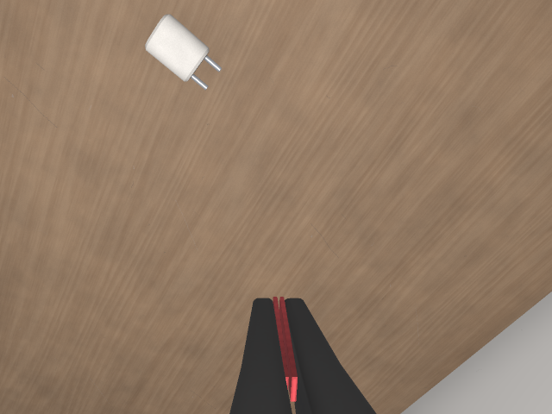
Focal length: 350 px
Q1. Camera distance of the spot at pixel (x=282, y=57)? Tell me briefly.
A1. I'd say 306 mm.

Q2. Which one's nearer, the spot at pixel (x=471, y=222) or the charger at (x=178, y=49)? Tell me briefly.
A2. Should be the charger at (x=178, y=49).

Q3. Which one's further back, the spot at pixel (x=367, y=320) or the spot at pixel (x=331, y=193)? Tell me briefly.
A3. The spot at pixel (x=367, y=320), by depth.

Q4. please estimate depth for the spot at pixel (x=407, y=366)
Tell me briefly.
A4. It's 513 mm away.

